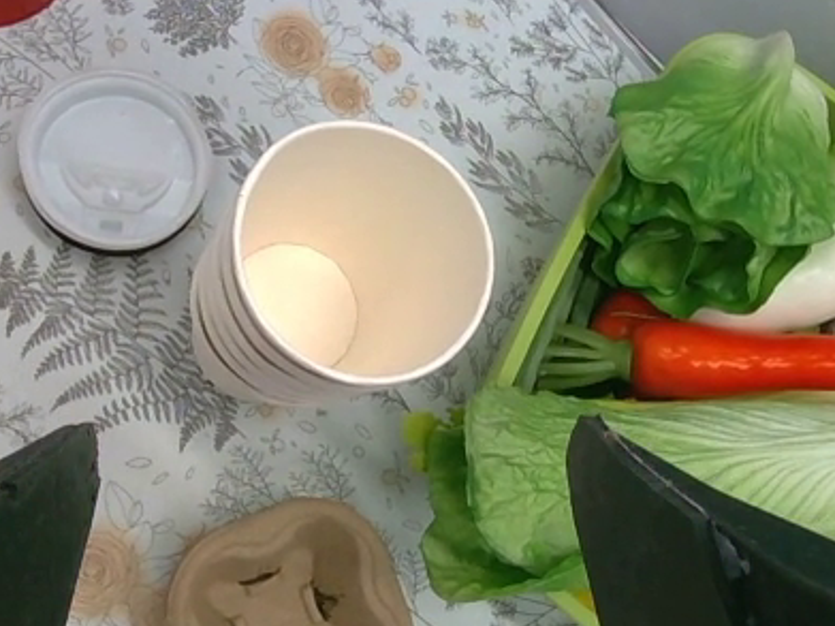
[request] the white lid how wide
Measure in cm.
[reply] 9.1 centimetres.
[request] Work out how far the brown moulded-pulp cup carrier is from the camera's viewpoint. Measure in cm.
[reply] 41.4 centimetres.
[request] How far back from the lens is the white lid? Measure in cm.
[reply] 42.0 centimetres.
